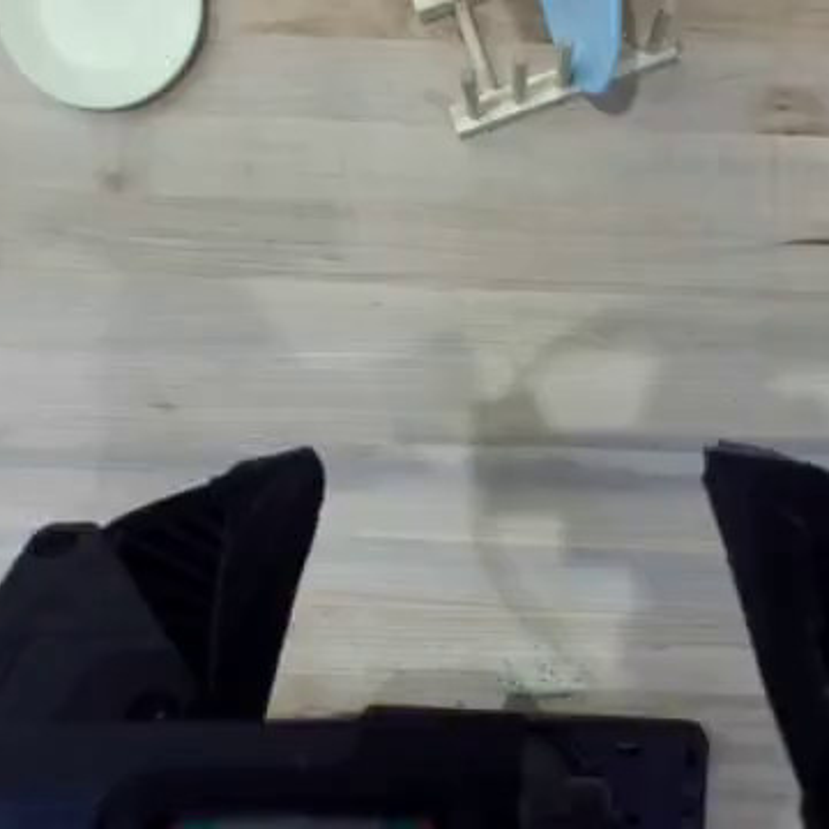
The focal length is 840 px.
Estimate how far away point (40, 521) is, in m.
0.490
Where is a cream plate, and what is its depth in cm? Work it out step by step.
Pixel: (100, 49)
Edges: (12, 55), (192, 55)
Apparent span = 192 − 12 = 180 px
Actual span ≈ 10.2 cm
Depth = focal length × actual span ÷ apparent span = 840 × 10.2 ÷ 180 = 47.6 cm
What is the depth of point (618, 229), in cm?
47.3
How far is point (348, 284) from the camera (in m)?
0.478
